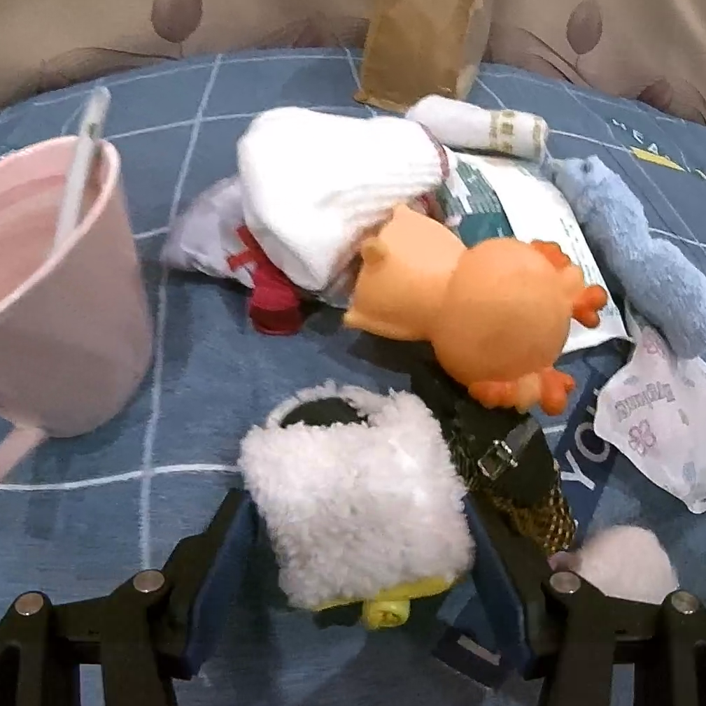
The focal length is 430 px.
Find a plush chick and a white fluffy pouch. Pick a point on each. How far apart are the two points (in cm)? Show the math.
Plush chick: pixel (469, 312), depth: about 12.0 cm
White fluffy pouch: pixel (356, 499), depth: about 10.1 cm
Offset in the image plane: about 5.9 cm
Depth offset = 12.0 - 10.1 = 1.9 cm
Distance = sqrt(offset in the image plane^2 + depth offset^2) = sqrt(5.9^2 + 1.9^2) = 6.2 cm
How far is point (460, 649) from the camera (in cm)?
11.4
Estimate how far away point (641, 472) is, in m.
0.15
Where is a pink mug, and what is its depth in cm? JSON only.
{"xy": [20, 304], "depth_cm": 7.8}
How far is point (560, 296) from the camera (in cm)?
11.9
